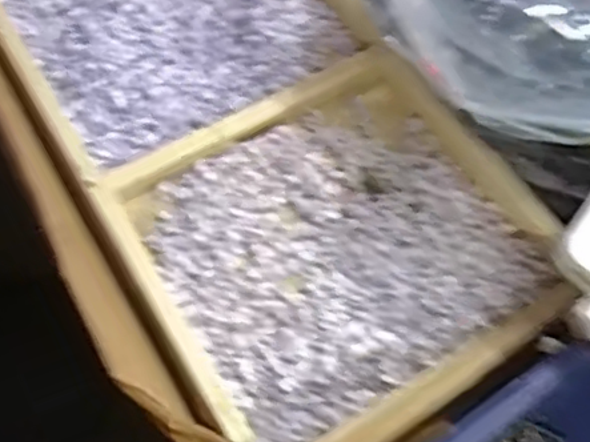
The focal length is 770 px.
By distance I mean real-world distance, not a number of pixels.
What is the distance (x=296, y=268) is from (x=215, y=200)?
0.05 meters

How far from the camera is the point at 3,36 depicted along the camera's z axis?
405 millimetres

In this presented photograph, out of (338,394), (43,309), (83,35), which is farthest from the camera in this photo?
(43,309)

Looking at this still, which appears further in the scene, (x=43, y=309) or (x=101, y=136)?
(x=43, y=309)

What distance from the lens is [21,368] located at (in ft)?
2.73

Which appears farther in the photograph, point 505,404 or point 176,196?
point 176,196

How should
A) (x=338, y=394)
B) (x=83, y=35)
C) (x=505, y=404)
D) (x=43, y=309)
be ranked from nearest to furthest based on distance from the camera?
(x=505, y=404) < (x=338, y=394) < (x=83, y=35) < (x=43, y=309)

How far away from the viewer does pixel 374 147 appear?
0.42m

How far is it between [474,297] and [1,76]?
26.5cm

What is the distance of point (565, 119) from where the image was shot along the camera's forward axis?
34.5cm

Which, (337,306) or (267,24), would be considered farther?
(267,24)

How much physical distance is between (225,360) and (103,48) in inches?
6.93

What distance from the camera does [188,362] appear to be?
1.133 ft

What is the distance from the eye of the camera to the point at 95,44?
0.40 metres

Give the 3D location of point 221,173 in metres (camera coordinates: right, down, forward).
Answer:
(-0.039, -0.025, 0.400)

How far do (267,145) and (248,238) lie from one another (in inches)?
2.17

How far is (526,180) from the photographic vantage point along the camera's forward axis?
416 mm

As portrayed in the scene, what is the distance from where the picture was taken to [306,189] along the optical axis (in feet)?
1.33

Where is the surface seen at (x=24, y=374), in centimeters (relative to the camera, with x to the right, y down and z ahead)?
(-30.3, 17.2, 84.6)

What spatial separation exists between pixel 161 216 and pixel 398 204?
4.84 inches

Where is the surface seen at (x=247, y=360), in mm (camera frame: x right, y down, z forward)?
(-23, 63, 360)

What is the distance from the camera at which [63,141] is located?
384 millimetres

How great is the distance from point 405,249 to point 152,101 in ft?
0.50
